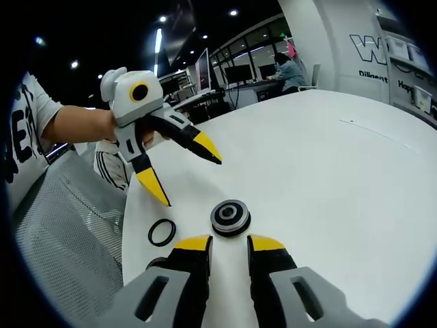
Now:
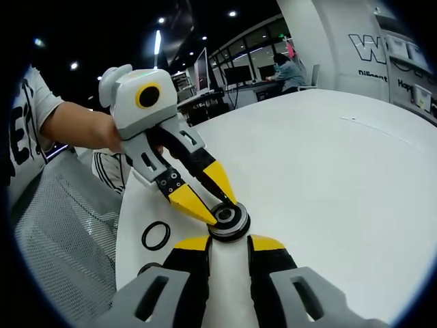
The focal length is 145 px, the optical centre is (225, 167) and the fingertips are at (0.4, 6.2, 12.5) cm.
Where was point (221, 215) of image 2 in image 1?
[224, 212]
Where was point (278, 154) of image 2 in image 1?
[278, 156]
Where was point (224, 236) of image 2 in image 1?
[226, 231]
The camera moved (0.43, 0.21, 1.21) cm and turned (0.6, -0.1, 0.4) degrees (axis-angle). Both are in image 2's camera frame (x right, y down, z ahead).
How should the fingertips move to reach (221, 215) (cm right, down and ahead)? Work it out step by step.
In image 1: (224, 212)
Lens distortion: small
Corrected for the turn = (224, 212) rotated by (-0.6, 0.1, -0.4) degrees = (225, 214)
Disparity in x = 225 − 221 = 4 px, too small to triangulate
Depth ≈ 13.6 cm
Right of the camera ≈ -0.4 cm
Down from the camera ≈ 4.7 cm
Offset = (right, down, depth) − fingertips = (-0.4, 4.7, 13.6) − (0.4, 6.2, 12.5) = (-0.8, -1.5, 1.1) cm
Between the fingers? maybe
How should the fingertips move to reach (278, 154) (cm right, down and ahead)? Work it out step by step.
In image 1: (278, 156)
Lens distortion: small
Corrected for the turn = (278, 156) rotated by (-0.6, 0.1, -0.4) degrees = (278, 157)
Disparity in y = 157 − 154 = 3 px, too small to triangulate
Depth ≈ 23.2 cm
Right of the camera ≈ 8.9 cm
Down from the camera ≈ -2.2 cm
Offset = (right, down, depth) − fingertips = (8.9, -2.2, 23.2) − (0.4, 6.2, 12.5) = (8.5, -8.4, 10.7) cm
Between the fingers? no
